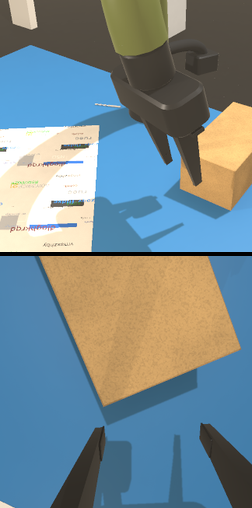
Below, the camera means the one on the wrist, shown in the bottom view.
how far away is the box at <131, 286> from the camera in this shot 11 centimeters.
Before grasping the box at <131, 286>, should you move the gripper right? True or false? False.
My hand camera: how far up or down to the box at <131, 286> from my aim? 8 centimeters up.
